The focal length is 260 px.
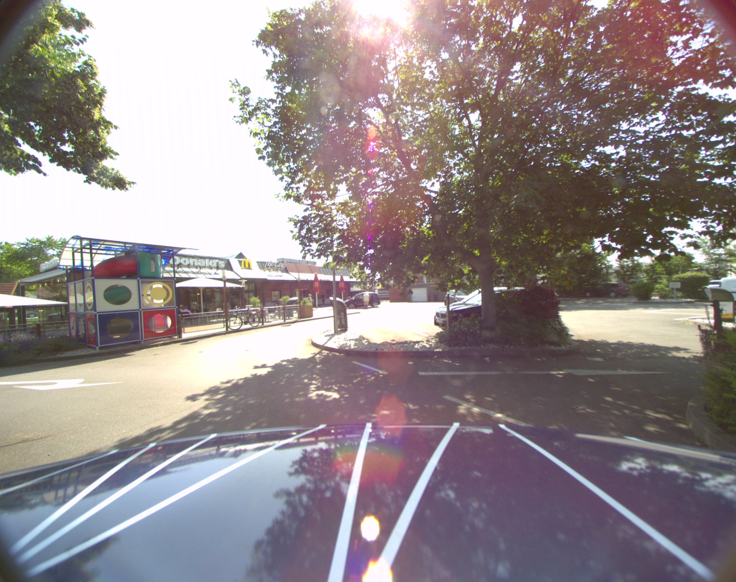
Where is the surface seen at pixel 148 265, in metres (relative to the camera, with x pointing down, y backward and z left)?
(-1.14, -10.48, 8.94)

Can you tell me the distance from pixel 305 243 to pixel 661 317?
1788cm

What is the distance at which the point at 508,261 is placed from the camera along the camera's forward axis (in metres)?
8.45

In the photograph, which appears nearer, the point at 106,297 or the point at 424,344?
the point at 424,344

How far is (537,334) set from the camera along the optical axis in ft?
23.3

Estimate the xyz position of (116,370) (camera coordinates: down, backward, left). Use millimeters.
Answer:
(2087, -7036, 6895)

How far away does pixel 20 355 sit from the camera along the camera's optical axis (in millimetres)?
8170

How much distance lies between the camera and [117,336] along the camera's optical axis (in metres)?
10.5

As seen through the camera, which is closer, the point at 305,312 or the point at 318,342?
the point at 318,342

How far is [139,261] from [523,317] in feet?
47.2

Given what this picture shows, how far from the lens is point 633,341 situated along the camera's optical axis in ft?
28.1

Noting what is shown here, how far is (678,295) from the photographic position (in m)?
19.9

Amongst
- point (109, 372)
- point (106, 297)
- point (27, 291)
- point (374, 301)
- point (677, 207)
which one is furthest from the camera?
point (374, 301)

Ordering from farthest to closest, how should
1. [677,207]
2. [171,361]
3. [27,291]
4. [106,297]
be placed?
[27,291] → [106,297] → [171,361] → [677,207]

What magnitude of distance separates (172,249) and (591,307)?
2783 centimetres

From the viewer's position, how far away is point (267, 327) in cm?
1393

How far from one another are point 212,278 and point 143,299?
1124 centimetres

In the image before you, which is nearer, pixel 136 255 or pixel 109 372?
pixel 109 372

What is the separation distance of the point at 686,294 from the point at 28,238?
194 ft

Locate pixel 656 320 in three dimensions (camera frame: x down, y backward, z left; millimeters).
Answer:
(1252, -12237, -13566)

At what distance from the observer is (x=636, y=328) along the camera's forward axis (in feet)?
35.1

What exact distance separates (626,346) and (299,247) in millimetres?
10449

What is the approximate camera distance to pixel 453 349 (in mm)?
7175
